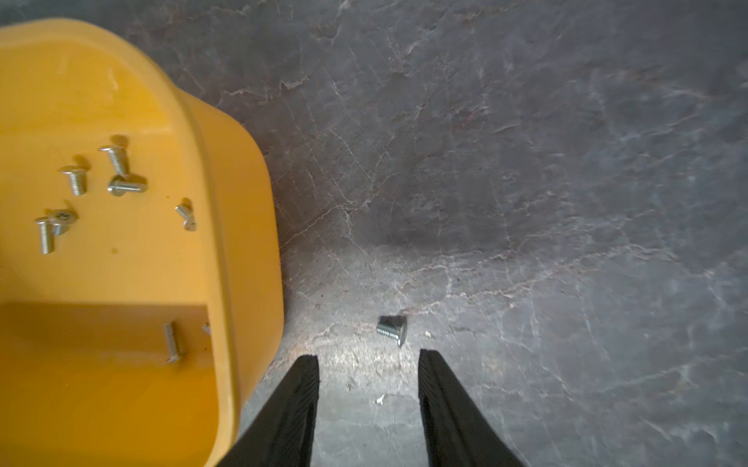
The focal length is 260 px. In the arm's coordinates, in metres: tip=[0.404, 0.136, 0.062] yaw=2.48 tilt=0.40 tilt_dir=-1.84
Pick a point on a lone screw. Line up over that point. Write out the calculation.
Lone screw: at (391, 326)
Going straight down, the gripper lands at: (384, 315)
Gap right in the image: about 0.004 m
Gap up in the image: about -0.006 m
Image right, in the arm's axes = (cos(yaw), sin(yaw)) = (cos(2.48), sin(2.48)) = (-0.789, 0.614)
Image up, in the arm's axes = (-sin(yaw), cos(yaw)) = (-0.614, -0.789)
Move = gap right * image right + gap up * image up = 0.004 * (-0.789, 0.614) + (-0.006) * (-0.614, -0.789) = (0.001, 0.007) m
Goal = tip + move = (0.404, 0.136) + (0.001, 0.007) = (0.405, 0.143) m
Length of the move = sqrt(0.001^2 + 0.007^2) = 0.007 m
Lined up before moving (within 0.02 m)? 0.007 < 0.02, so yes
